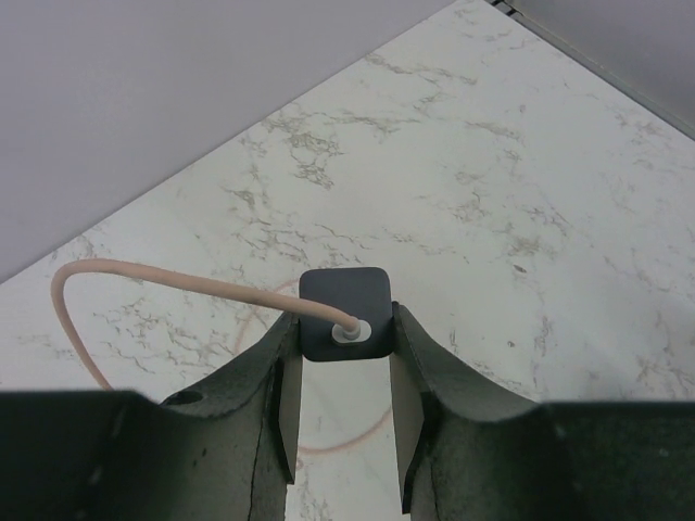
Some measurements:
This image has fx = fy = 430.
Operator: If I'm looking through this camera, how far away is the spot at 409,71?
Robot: Its depth is about 0.556 meters.
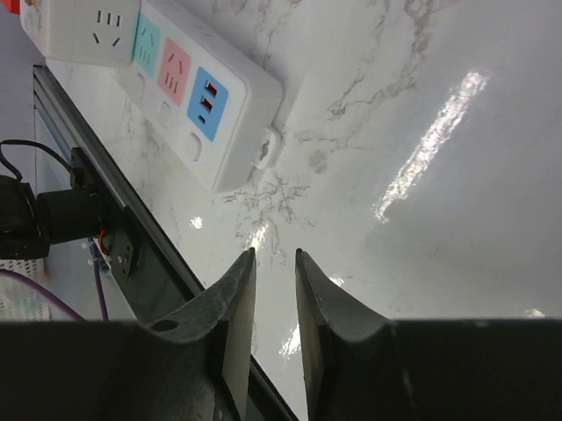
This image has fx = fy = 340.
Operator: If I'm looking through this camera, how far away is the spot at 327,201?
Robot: Its depth is about 0.196 meters.
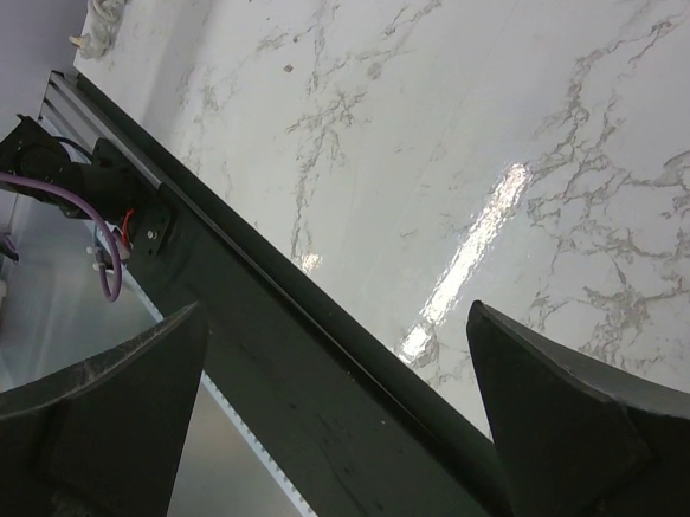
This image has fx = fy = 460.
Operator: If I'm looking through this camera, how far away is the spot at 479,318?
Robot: Its depth is about 0.138 meters.
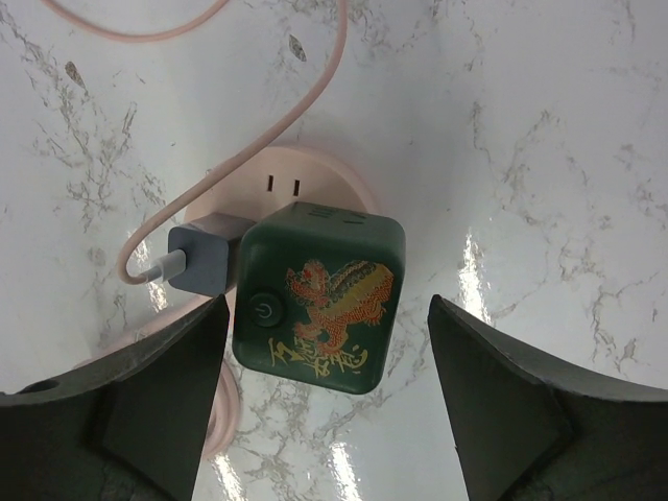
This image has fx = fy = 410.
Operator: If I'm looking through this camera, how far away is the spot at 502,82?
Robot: Its depth is about 0.187 meters.
